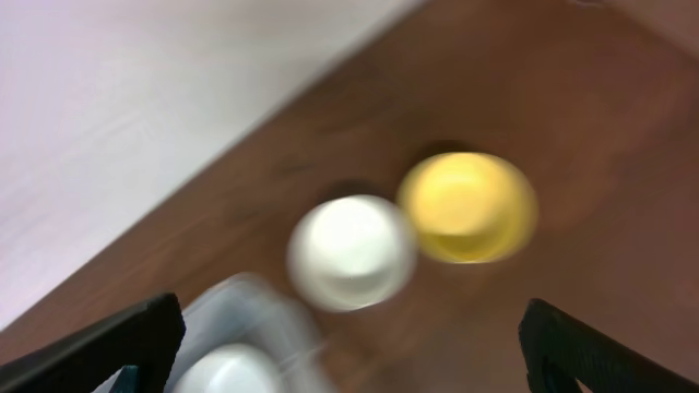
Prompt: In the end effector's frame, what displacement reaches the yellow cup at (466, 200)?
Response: right 13.6 centimeters, then down 10.2 centimeters, then forward 29.5 centimeters

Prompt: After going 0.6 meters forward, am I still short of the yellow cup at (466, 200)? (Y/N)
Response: N

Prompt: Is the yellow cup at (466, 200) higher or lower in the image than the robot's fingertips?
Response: higher

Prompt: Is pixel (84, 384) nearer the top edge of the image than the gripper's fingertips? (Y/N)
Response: N

